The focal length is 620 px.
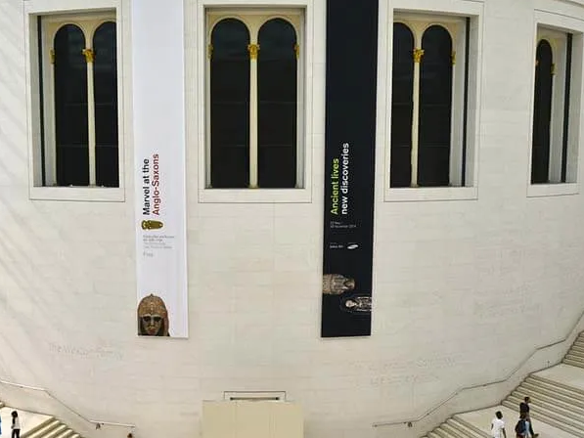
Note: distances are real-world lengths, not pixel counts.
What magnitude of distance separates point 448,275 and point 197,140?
357 inches

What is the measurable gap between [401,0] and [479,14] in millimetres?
2815

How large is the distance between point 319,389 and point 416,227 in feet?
19.2

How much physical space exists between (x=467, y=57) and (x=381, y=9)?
12.1 feet

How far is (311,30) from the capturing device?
711 inches

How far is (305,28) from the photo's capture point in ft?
59.8

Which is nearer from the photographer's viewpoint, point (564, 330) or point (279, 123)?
point (279, 123)

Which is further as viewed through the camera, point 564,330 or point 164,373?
point 564,330

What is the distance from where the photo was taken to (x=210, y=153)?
19083mm

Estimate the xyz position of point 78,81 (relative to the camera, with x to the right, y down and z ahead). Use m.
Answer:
(-6.97, -4.48, 19.58)

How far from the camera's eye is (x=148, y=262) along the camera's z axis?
18279 mm

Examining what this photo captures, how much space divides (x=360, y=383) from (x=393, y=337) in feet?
5.78

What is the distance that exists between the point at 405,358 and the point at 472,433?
296 centimetres

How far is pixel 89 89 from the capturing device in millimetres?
19018

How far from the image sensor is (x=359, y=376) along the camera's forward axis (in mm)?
19410

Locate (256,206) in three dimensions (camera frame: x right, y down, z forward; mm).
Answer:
(-1078, -363, 18234)

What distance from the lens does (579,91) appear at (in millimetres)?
23561

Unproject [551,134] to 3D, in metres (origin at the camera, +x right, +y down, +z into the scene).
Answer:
(9.70, -3.20, 24.10)

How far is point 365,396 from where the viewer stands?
19.5 meters

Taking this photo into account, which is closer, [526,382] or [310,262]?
[310,262]

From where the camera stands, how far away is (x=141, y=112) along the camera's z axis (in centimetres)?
1787
